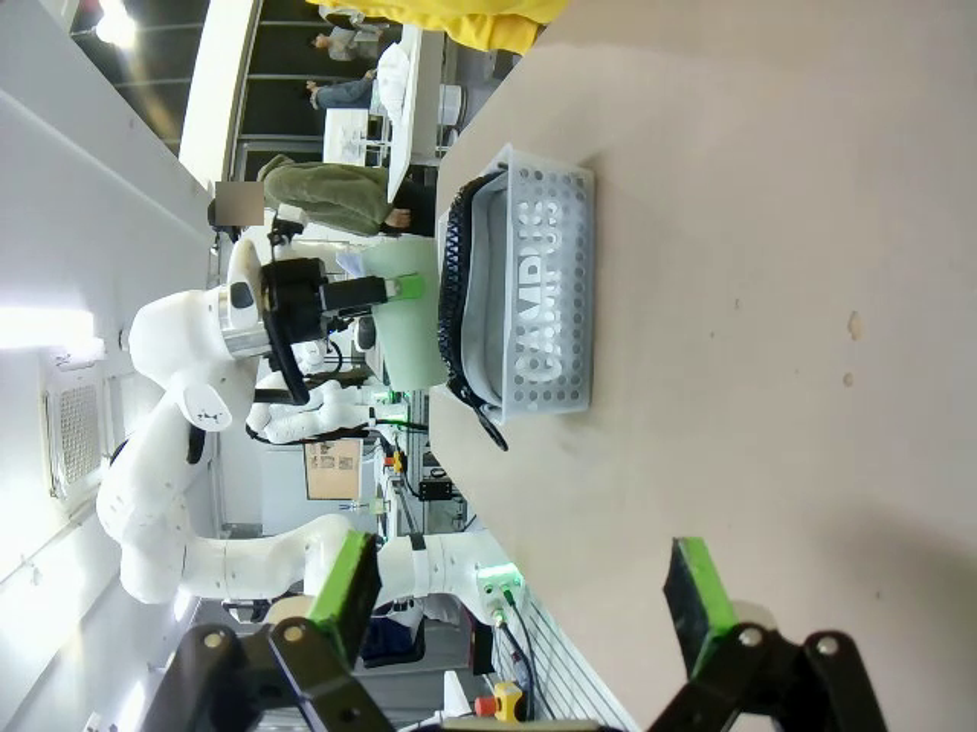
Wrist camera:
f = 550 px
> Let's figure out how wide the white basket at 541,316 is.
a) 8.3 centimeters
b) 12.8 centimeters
a)
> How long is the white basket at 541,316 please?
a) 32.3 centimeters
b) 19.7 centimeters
b)
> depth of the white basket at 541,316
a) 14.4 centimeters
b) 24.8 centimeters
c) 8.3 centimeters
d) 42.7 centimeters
d)
